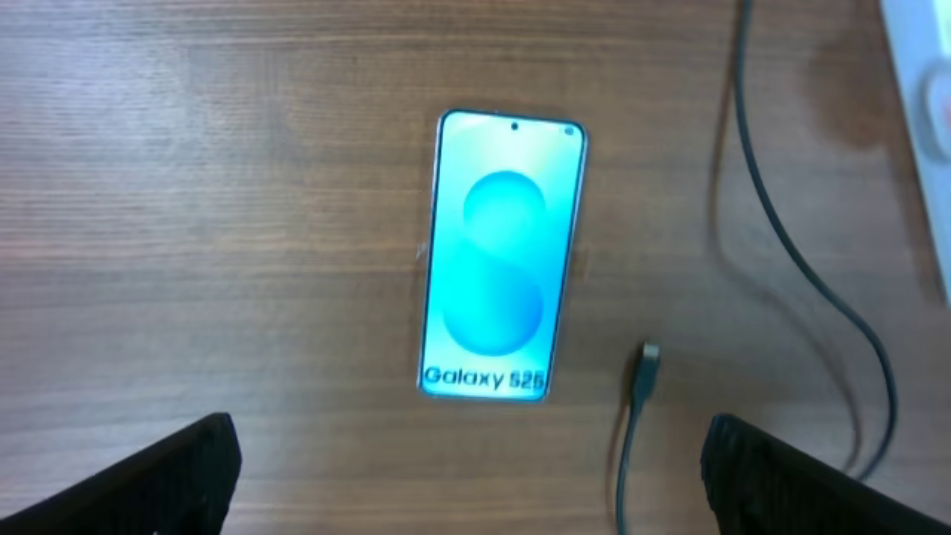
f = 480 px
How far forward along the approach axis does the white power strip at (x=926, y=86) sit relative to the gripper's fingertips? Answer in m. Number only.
0.172

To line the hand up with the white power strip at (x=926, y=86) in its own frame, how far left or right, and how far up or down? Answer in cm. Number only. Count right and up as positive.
[21.5, 5.0]

